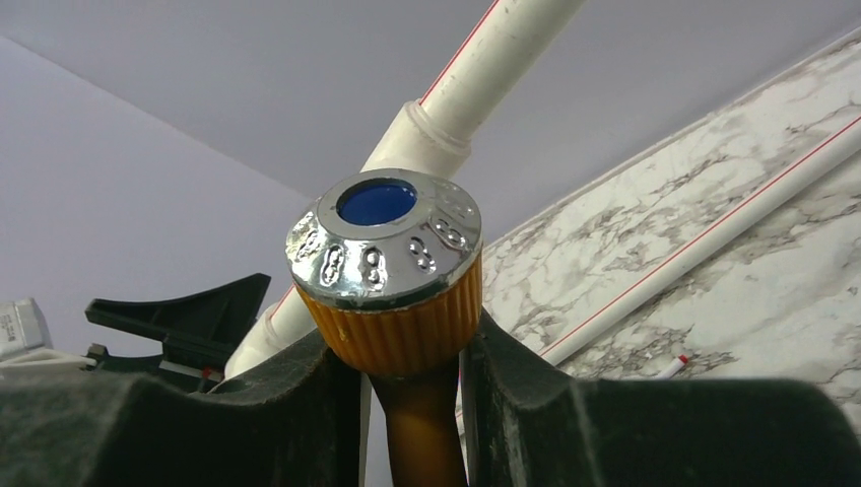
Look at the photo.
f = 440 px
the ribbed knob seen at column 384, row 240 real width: 4 cm
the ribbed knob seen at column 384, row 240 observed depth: 8 cm
